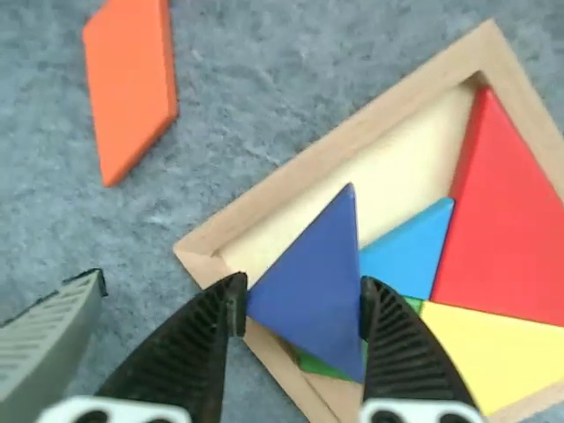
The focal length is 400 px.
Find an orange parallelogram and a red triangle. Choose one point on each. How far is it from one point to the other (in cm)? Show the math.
Orange parallelogram: at (130, 84), depth ≈ 12.3 cm
Red triangle: at (502, 229), depth ≈ 12.2 cm
Offset in the image plane ≈ 12.2 cm
Depth offset = 12.3 − 12.2 = 0.1 cm
Distance = √(offset in the image plane² + depth offset²) = √(12.2² + 0.1²) = 12.2 cm
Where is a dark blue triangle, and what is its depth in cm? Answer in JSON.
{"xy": [322, 256], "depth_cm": 11.0}
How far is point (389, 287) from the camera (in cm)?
11.1
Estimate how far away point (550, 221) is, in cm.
12.1
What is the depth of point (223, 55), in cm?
12.8
